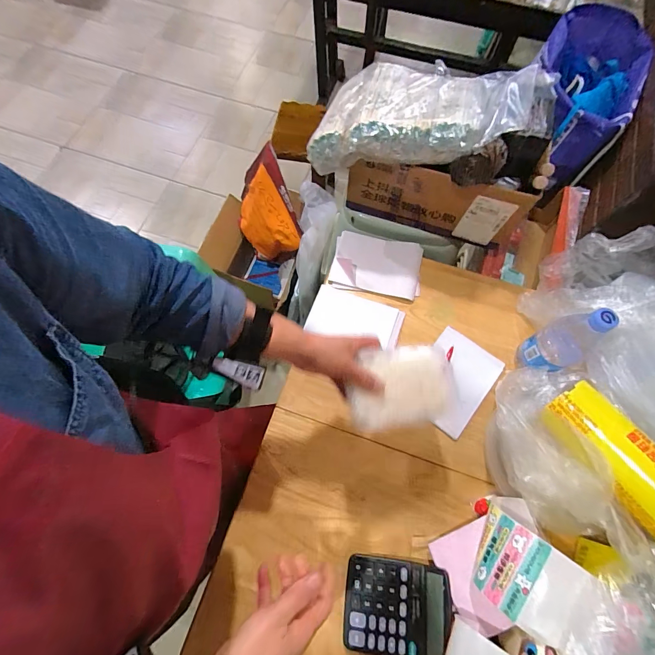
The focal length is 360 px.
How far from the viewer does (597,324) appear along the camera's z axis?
1.622 feet

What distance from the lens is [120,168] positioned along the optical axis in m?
1.74

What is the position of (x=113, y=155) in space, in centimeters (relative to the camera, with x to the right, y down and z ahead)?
(-107.9, -86.7, 179.7)

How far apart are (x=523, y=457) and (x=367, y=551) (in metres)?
0.28

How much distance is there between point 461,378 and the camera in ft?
2.13

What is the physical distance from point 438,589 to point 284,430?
32.1 centimetres

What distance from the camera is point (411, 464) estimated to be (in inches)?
23.59

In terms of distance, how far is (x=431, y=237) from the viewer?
79.0 cm

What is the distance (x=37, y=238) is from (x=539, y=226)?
1155 mm

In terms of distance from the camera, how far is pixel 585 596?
0.41 m

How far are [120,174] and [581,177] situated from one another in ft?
6.29

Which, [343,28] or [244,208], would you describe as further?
[343,28]

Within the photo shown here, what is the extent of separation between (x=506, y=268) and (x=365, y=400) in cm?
53.3

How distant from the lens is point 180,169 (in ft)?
5.80

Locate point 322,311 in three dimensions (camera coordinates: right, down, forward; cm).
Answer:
(-1.0, -3.1, 70.7)

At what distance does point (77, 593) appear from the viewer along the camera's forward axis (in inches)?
8.52

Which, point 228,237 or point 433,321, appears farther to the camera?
point 228,237

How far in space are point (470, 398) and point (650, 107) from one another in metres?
0.94

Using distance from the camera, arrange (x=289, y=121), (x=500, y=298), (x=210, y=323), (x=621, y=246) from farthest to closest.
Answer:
(x=289, y=121)
(x=500, y=298)
(x=621, y=246)
(x=210, y=323)

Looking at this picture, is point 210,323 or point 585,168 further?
point 585,168

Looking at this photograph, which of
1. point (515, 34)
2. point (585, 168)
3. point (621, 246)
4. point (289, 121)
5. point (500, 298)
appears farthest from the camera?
point (515, 34)

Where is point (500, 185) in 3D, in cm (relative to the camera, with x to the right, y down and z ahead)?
(30.1, -24.7, 62.1)

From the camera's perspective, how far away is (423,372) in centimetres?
50.5
